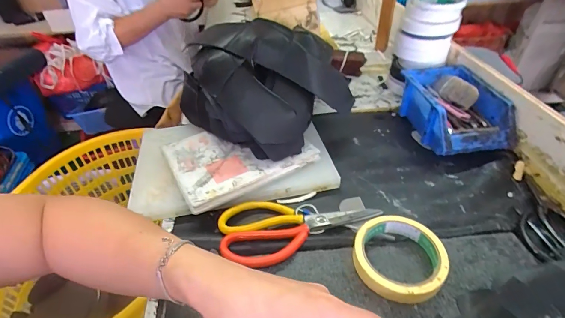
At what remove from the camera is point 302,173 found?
0.462m

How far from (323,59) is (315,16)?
190 millimetres

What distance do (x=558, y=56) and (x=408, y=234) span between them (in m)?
2.552

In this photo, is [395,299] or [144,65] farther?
[144,65]

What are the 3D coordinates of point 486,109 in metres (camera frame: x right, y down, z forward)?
(0.348, -0.083, 0.537)

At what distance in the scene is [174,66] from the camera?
1.093 m

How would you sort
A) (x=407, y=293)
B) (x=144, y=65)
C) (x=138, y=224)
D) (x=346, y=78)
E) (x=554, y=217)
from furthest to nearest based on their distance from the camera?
(x=144, y=65), (x=346, y=78), (x=554, y=217), (x=407, y=293), (x=138, y=224)

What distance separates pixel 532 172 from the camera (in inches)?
18.72

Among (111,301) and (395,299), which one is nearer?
(395,299)

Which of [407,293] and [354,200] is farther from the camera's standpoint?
[354,200]

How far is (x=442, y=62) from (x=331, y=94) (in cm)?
26.4

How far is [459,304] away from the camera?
311 millimetres

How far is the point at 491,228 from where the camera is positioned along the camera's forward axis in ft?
1.283

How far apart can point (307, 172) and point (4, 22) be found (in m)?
2.195

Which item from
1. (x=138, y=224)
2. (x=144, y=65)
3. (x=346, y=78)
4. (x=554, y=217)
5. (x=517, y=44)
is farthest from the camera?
(x=517, y=44)

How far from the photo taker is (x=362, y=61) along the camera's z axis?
74.5 cm

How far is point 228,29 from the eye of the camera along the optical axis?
52.2 cm

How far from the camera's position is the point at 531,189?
1.495 ft

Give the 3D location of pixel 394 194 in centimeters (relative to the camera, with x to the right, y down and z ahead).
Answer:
(16.2, 5.1, 45.4)

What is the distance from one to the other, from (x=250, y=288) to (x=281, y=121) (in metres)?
0.312

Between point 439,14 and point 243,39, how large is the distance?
368mm

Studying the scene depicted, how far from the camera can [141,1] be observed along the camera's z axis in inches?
35.50

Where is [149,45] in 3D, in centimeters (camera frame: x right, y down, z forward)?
(-42.8, -36.6, 101.6)
